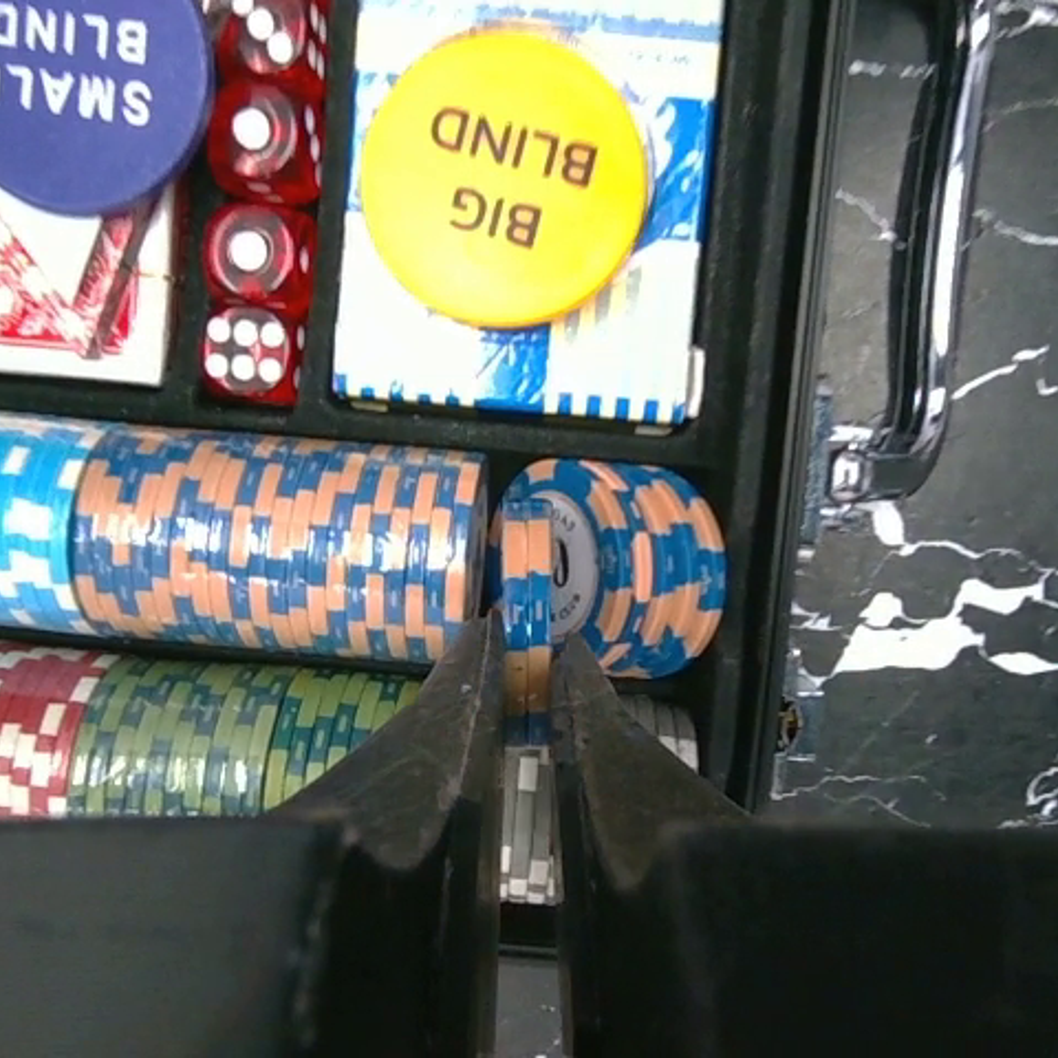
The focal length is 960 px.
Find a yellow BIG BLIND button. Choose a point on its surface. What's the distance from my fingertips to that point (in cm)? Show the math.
Where the fingertips would meet: pixel (527, 652), depth: about 14.9 cm
Yellow BIG BLIND button: pixel (503, 177), depth: about 16.0 cm
Forward = object depth - fingertip depth = 16.0 - 14.9 = 1.1 cm
Right of the fingertips: about -0.4 cm
Down from the fingertips: about -7.8 cm
Total distance = sqrt(forward^2 + right^2 + down^2) = sqrt(1.1^2 + (-0.4)^2 + (-7.8)^2) = 7.9 cm
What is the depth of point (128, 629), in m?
0.168
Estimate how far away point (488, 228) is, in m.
0.160
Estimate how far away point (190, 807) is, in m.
0.163
